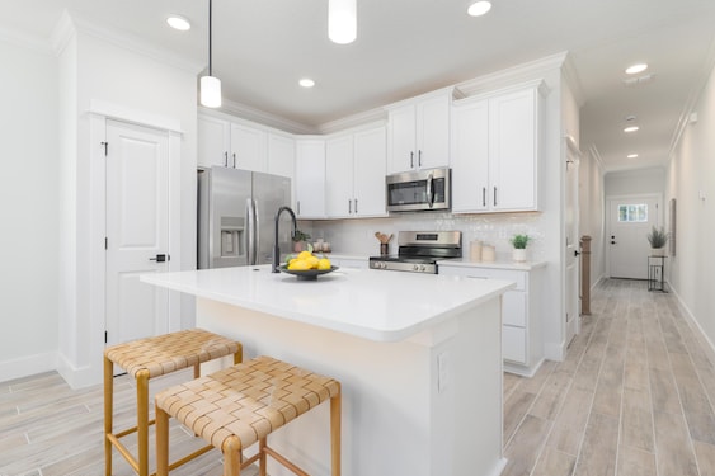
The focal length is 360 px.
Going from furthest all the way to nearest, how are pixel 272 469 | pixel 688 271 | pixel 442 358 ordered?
pixel 688 271
pixel 272 469
pixel 442 358

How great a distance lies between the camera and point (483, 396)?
1.56 m

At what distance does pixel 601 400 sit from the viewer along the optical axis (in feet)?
8.13

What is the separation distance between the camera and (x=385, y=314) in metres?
1.00

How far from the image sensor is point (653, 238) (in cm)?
768

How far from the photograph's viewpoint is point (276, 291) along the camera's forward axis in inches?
54.8

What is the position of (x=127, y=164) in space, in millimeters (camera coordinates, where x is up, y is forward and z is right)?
(597, 2897, -1868)

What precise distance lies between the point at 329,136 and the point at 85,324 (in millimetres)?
3192

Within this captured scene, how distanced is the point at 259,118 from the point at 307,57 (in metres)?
1.65

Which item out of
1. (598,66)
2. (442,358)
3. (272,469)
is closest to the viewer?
(442,358)

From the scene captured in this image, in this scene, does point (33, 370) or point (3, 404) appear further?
point (33, 370)

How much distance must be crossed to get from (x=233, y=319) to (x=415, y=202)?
2.39 m

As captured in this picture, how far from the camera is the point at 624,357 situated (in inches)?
131

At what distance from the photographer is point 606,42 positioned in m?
2.97

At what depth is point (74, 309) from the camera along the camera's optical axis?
8.82 ft

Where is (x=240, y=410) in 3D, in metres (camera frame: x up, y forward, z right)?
(-0.53, 1.09, -0.36)

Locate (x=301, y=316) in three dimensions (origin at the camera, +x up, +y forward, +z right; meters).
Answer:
(-0.23, 1.03, -0.16)

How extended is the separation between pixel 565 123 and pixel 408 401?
131 inches

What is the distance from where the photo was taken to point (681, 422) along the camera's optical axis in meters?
2.20

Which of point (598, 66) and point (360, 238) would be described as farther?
point (360, 238)

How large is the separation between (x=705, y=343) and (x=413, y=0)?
4081mm

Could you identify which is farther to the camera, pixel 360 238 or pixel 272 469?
pixel 360 238

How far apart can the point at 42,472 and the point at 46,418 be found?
64 centimetres
